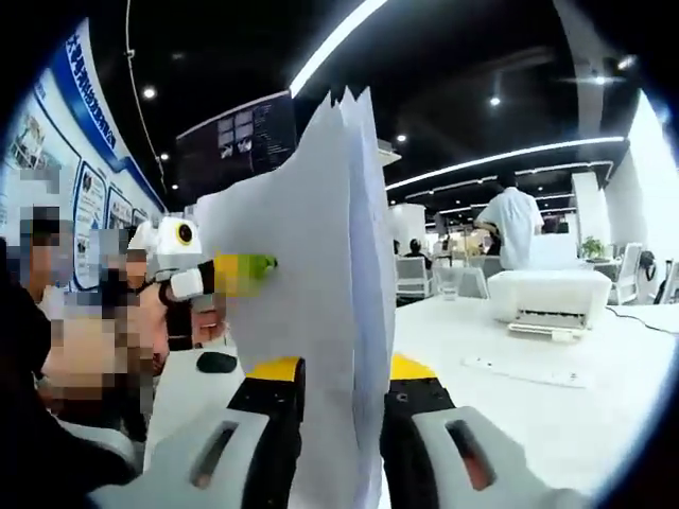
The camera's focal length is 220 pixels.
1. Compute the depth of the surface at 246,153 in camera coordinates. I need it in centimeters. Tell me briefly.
70.7 cm.
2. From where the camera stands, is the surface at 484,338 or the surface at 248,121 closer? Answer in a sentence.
The surface at 484,338 sits closer.
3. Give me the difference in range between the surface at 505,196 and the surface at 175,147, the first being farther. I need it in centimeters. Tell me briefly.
Around 82.9 cm deeper.
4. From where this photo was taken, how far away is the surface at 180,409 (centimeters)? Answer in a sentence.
That's 22.9 cm.
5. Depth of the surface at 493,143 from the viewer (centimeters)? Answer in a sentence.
I'd estimate 275.1 cm.
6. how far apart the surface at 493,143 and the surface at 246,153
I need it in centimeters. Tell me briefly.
approx 390.3 cm
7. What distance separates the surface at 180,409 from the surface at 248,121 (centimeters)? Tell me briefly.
Best guess: 87.8 cm.
